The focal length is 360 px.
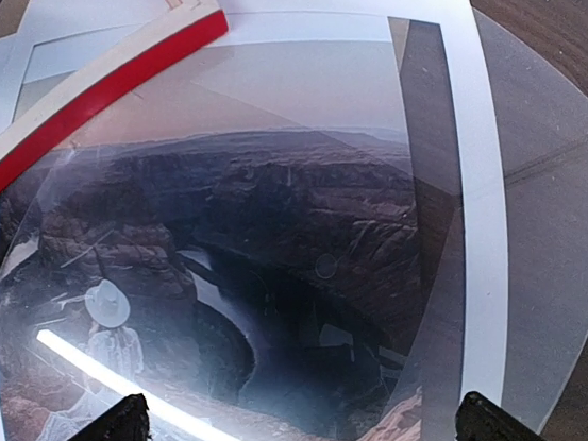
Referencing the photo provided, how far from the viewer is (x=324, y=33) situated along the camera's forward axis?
6.82 inches

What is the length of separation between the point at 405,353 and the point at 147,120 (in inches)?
6.52

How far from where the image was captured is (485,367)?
14.9 cm

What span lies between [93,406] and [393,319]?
6.00 inches

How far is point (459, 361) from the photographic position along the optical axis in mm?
150

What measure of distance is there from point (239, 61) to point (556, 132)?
0.183 m

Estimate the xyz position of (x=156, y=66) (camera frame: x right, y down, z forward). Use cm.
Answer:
(-7.1, -8.0, 16.6)

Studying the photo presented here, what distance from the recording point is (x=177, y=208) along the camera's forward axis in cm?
15.8

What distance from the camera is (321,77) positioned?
0.553 ft

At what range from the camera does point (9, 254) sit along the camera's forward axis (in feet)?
0.509

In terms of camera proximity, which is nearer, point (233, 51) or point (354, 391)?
point (354, 391)

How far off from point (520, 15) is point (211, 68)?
20.3cm

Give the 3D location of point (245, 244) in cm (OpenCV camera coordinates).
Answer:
(-2.1, 1.1, 15.6)

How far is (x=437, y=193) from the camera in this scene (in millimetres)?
161

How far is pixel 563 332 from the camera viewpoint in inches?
5.97

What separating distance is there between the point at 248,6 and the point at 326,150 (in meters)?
0.097

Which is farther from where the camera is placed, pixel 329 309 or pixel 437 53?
pixel 437 53

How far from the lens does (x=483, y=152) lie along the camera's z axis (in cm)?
16.5

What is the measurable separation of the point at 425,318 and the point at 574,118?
6.24 inches

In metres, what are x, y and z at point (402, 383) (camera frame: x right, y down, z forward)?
(0.049, 0.073, 0.147)
